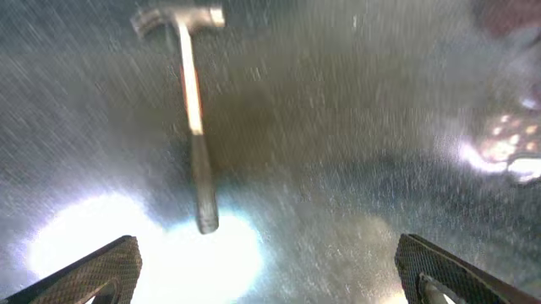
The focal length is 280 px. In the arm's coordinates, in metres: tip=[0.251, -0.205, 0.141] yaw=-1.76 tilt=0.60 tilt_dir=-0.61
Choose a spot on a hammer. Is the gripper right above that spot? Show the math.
Hammer: at (188, 18)
Going straight down, the gripper lands at: (226, 197)
Gap right in the image: about -0.035 m
Gap up in the image: about 0.138 m
Image right, in the arm's axes = (cos(yaw), sin(yaw)) = (cos(-1.76), sin(-1.76)) = (-0.188, -0.982)
Image up, in the arm's axes = (-sin(yaw), cos(yaw)) = (0.982, -0.188)
Move = gap right * image right + gap up * image up = -0.035 * (-0.188, -0.982) + 0.138 * (0.982, -0.188) = (0.142, 0.008) m
Target = tip + move = (0.251, -0.205) + (0.142, 0.008) = (0.393, -0.197) m
Length of the move = sqrt(0.142^2 + 0.008^2) = 0.142 m
Lined up (within 0.02 m)? 0.142 >= 0.02, so no
